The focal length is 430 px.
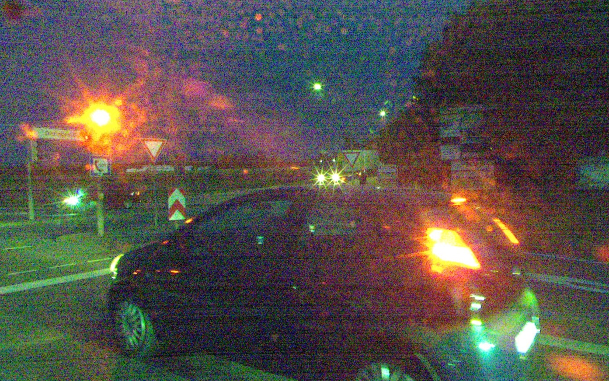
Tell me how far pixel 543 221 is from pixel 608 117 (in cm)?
709

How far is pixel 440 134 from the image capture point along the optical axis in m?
27.4

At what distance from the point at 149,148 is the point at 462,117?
17.9 meters

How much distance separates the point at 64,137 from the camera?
64.6 ft

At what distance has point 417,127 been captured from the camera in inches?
1080

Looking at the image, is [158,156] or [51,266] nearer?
[51,266]

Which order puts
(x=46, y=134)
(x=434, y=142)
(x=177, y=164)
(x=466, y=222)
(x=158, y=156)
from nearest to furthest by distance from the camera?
(x=466, y=222), (x=158, y=156), (x=46, y=134), (x=434, y=142), (x=177, y=164)

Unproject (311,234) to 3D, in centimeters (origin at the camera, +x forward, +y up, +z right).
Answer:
(299, -29, 5)

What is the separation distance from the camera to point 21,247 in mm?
11131

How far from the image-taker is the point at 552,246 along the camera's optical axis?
9326 mm

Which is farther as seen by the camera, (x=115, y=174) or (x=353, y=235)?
(x=115, y=174)

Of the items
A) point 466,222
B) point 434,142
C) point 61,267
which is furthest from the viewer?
point 434,142

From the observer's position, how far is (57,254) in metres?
9.88

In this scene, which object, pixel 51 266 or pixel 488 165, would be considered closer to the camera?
pixel 51 266

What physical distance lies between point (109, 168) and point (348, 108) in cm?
1945

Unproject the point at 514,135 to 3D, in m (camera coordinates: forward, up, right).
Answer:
(20.90, 2.69, 10.66)

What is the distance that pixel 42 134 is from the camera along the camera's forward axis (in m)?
18.9

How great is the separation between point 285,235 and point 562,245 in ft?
28.9

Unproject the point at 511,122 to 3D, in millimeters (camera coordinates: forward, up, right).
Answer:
(21666, 3450, 10892)

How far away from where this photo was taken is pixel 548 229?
39.8 feet

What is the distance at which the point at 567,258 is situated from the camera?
27.2ft

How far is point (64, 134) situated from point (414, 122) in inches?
726

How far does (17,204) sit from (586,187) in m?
34.4
